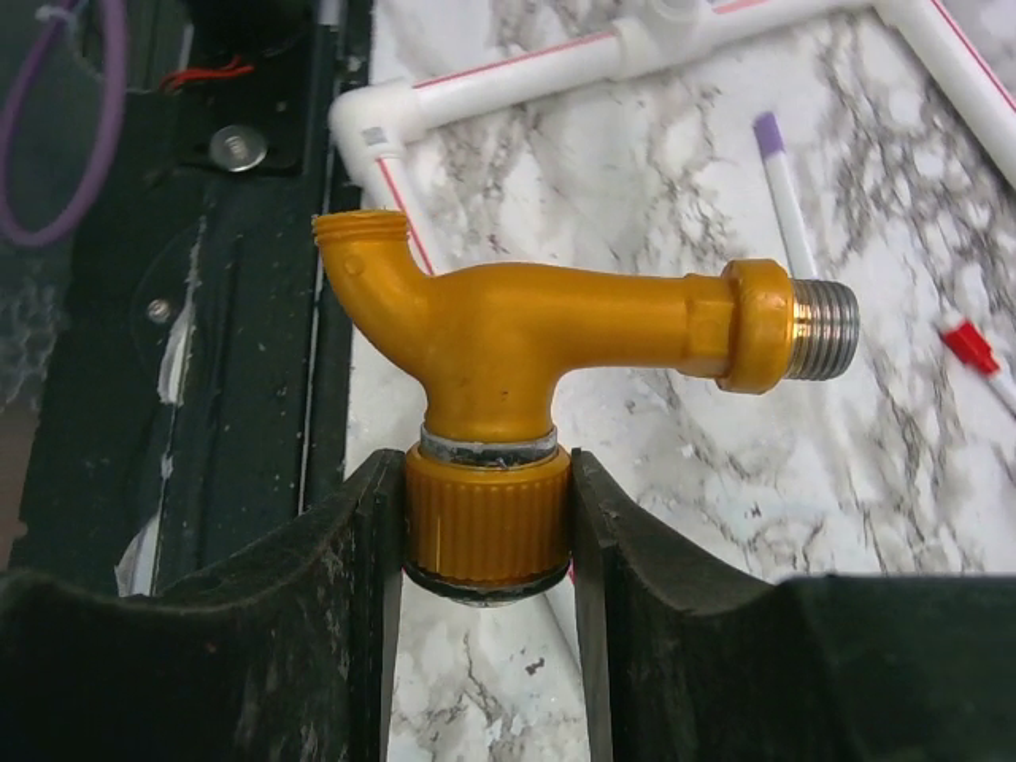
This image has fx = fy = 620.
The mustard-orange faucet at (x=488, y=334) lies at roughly 12.1 centimetres from the camera.
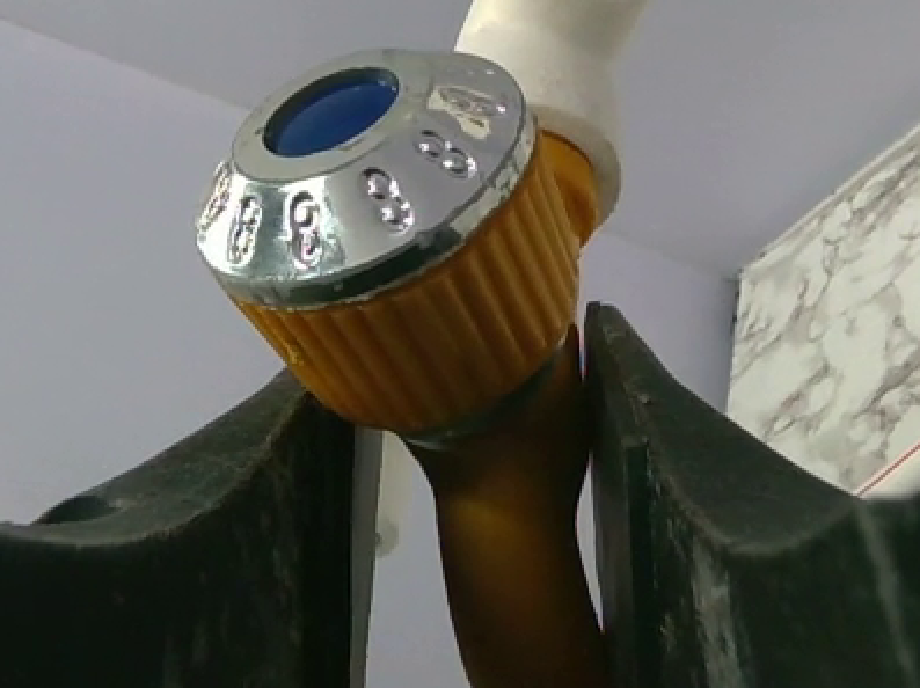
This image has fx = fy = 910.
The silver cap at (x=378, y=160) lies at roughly 8.8 centimetres from the camera.
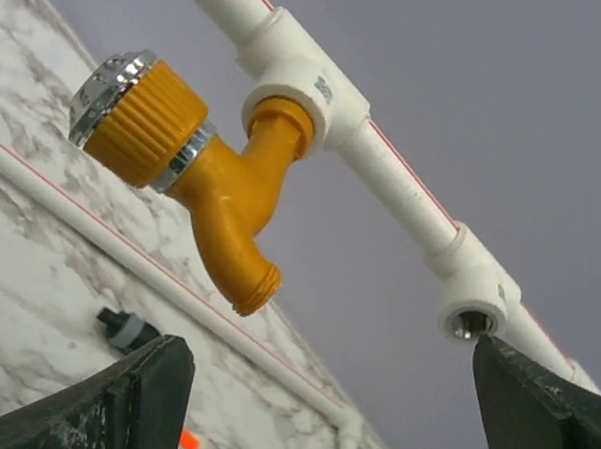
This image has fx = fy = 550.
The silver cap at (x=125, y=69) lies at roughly 16.0 centimetres from the camera.
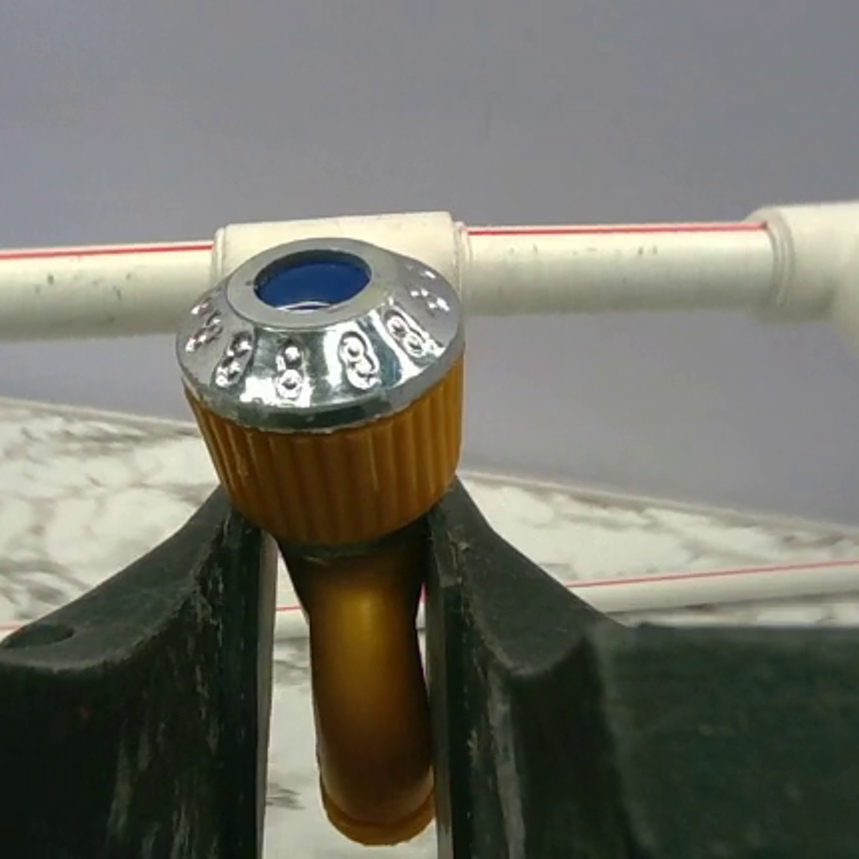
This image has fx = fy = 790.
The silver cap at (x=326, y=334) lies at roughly 9.5 centimetres from the camera.
